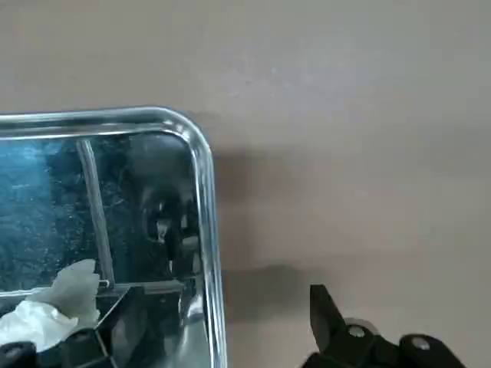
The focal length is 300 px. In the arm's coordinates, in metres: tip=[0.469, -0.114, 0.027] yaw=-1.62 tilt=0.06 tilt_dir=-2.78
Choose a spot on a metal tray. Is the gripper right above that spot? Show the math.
Metal tray: pixel (111, 187)
Where the gripper would land: (231, 272)
Gap right in the image ~ -0.060 m
Gap up in the image ~ 0.054 m
Image right, in the arm's axes = (cos(yaw), sin(yaw)) = (cos(-1.62), sin(-1.62)) = (-0.049, -0.999)
Image up, in the arm's axes = (-sin(yaw), cos(yaw)) = (0.999, -0.049)
Move = gap right * image right + gap up * image up = -0.060 * (-0.049, -0.999) + 0.054 * (0.999, -0.049) = (0.057, 0.057) m
Goal = tip + move = (0.469, -0.114) + (0.057, 0.057) = (0.526, -0.057) m
Distance to move = sqrt(0.057**2 + 0.057**2) = 0.081 m
Lined up (within 0.02 m)? 0.081 >= 0.02, so no
